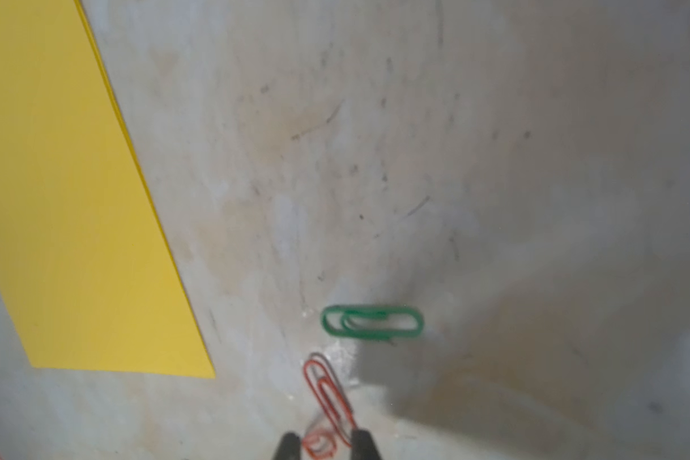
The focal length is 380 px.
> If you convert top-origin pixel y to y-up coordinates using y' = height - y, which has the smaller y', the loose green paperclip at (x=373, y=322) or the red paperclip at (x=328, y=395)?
the red paperclip
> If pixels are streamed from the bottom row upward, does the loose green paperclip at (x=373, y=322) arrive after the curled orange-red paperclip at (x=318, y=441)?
yes
